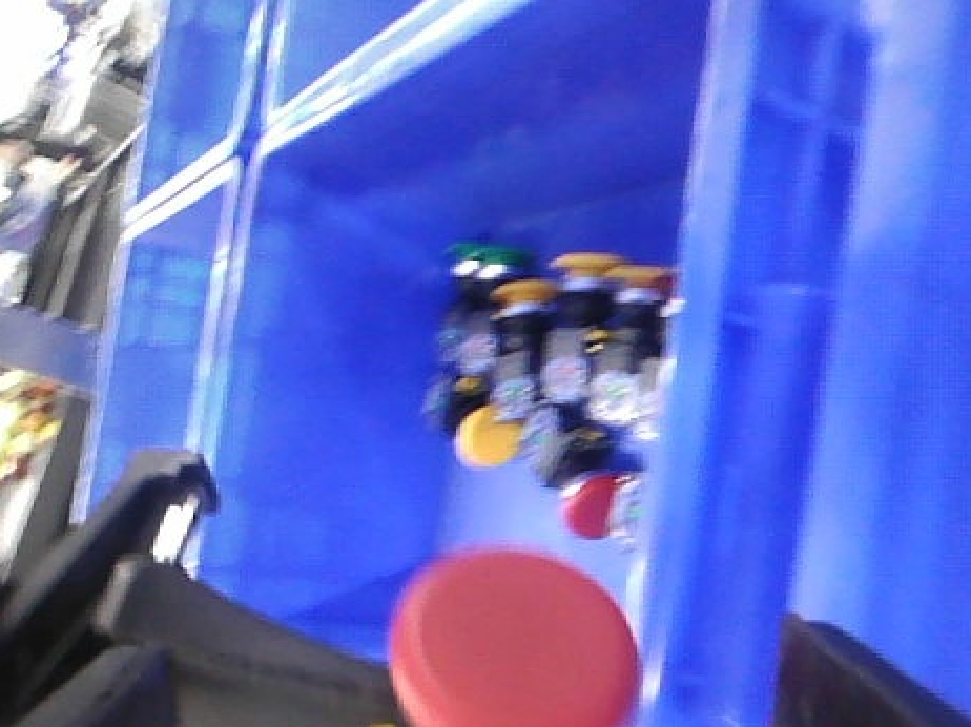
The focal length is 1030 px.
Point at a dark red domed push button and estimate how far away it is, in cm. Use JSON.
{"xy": [513, 656], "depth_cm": 14.2}
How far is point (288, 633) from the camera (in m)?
0.20
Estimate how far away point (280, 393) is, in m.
0.60
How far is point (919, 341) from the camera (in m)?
0.18
